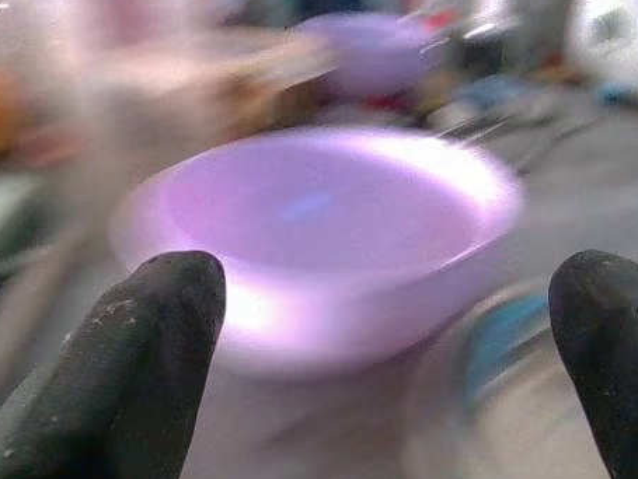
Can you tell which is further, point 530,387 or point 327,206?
point 327,206

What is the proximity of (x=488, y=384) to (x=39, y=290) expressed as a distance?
0.190 meters

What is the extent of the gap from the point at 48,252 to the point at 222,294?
0.211 m

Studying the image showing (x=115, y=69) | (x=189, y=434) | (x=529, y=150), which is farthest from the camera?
(x=529, y=150)

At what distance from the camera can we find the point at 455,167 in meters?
0.251

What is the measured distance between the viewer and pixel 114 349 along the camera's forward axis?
0.066m

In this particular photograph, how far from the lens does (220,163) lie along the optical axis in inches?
10.16

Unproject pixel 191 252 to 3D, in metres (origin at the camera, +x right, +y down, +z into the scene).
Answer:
(-0.021, 0.002, 0.096)

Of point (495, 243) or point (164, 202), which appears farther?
point (164, 202)

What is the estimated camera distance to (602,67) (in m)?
0.563

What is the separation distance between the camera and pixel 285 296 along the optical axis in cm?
16.9

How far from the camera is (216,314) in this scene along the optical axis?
0.098m

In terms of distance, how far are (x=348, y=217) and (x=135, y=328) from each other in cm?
20.6

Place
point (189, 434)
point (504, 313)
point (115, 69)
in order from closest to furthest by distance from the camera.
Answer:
point (189, 434), point (504, 313), point (115, 69)

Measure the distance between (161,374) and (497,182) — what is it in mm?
183

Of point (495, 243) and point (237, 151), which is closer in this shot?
point (495, 243)

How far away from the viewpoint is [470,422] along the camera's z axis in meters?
0.182

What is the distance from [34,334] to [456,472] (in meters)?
0.173

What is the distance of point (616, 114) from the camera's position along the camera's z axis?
48.6 centimetres

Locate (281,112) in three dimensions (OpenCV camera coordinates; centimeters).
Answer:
(-3.0, -9.7, 44.1)

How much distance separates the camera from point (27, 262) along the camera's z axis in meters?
0.280

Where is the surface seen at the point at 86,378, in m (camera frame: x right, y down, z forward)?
(-0.025, 0.015, 0.062)
